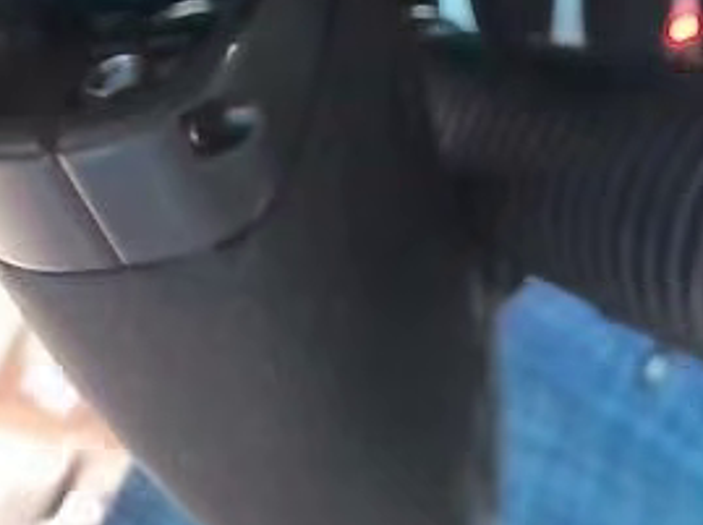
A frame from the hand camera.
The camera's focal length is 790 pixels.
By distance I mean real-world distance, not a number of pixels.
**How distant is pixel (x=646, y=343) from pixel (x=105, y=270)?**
I'd say 7.0 inches.

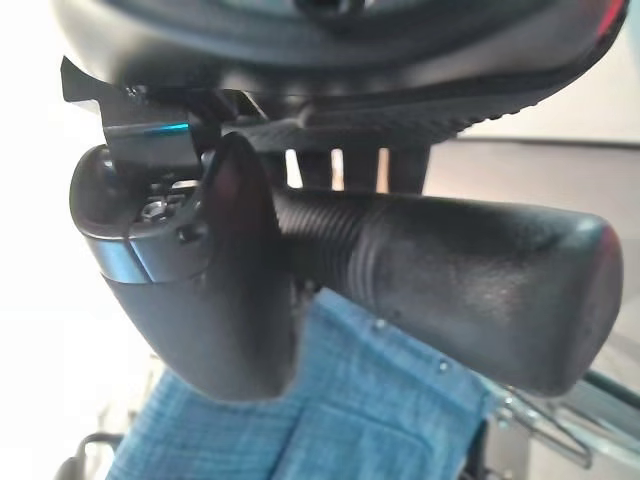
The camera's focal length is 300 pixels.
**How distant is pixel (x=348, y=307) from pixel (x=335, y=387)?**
I'd say 2.0 inches.

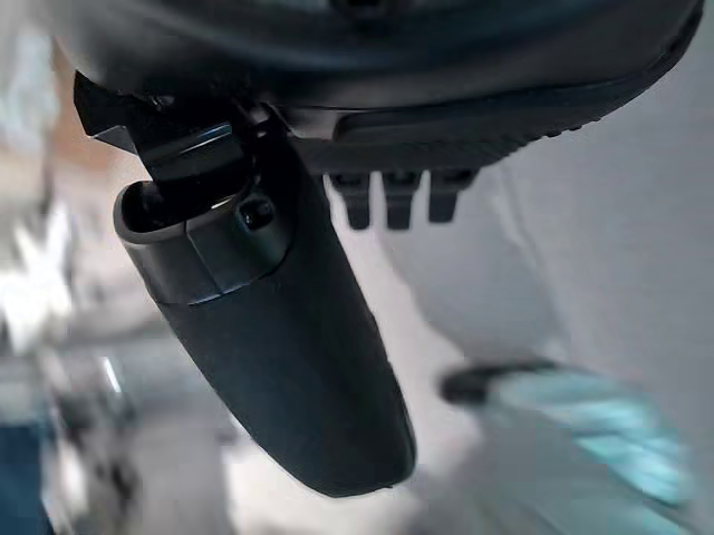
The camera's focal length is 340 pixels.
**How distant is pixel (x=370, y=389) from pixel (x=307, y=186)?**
I'd say 1.9 inches.

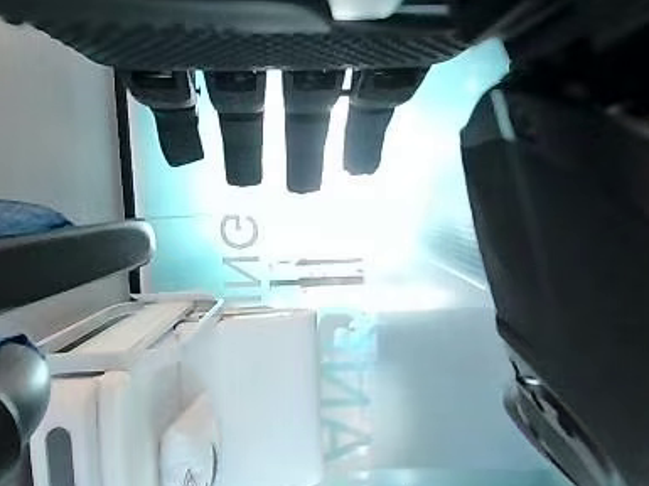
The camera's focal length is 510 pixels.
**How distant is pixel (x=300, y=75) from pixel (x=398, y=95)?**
I'd say 1.0 inches.

